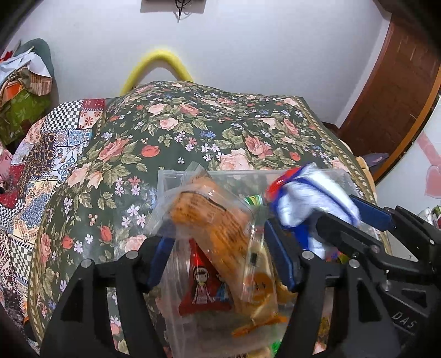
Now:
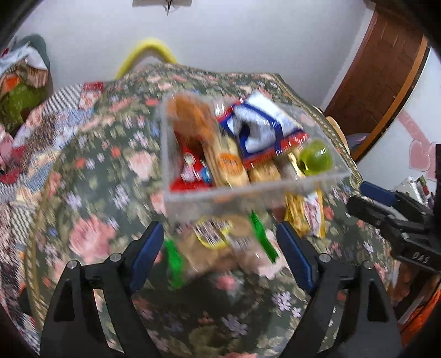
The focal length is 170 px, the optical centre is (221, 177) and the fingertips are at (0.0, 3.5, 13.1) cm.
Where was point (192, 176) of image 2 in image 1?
[205, 299]
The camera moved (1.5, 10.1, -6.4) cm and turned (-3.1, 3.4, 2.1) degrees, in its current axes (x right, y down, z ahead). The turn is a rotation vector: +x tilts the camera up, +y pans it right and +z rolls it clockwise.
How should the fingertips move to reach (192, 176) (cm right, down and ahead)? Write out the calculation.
In image 1: (205, 299)
Lens distortion: too large to triangulate
Depth by eye ≈ 18.6 cm
Right of the camera = (x - centre x) · depth / focal length = (192 - 221) · 18.6 / 170 = -3.2 cm
Down from the camera = (y - centre y) · depth / focal length = (176 - 177) · 18.6 / 170 = -0.1 cm
From the fingertips = (right, down, depth) - fingertips = (-3.2, -0.1, 18.6) - (0.0, 3.5, 13.1) = (-3.2, -3.6, 5.5) cm
Between the fingers? no
